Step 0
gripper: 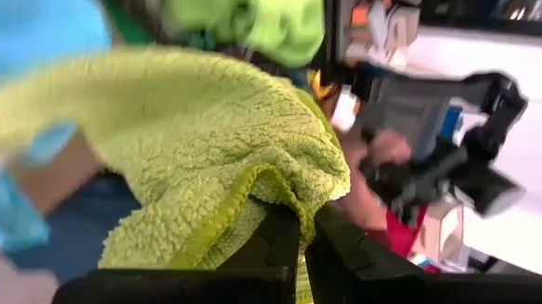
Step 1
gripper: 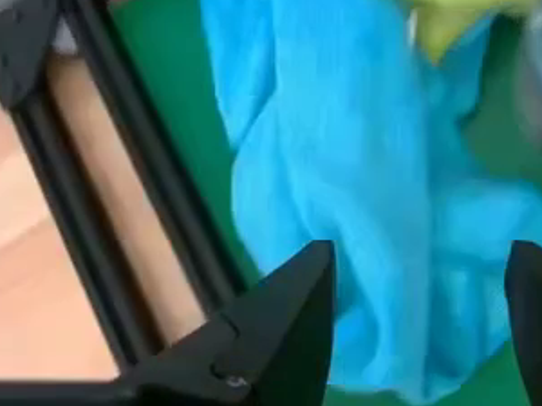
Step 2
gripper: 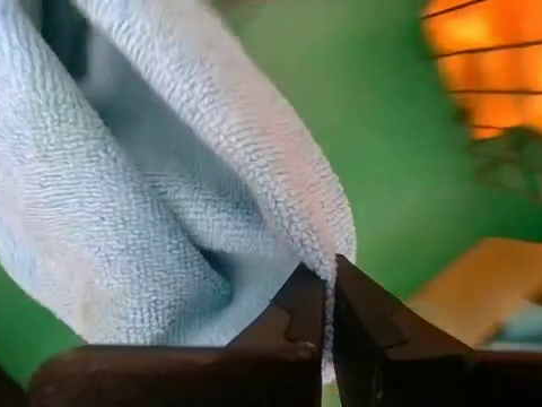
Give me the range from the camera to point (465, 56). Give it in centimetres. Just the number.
23

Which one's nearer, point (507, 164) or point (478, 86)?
point (478, 86)

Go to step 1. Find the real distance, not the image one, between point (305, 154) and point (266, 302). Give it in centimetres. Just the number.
18

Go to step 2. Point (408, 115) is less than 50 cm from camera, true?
Yep

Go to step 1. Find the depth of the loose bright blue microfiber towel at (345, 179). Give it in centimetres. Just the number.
25

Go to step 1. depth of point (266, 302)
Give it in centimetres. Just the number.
8

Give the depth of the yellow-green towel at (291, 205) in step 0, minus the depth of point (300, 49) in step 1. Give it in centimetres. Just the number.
-17

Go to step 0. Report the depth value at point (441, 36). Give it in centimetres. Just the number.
304

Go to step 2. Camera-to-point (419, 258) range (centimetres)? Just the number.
27

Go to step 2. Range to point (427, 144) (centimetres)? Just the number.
25

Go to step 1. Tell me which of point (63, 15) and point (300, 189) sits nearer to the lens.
point (300, 189)

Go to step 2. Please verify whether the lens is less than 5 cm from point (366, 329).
Nope

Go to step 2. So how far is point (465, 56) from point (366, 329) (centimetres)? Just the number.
23

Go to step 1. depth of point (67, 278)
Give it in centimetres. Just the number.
35

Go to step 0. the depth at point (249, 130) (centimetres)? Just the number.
12

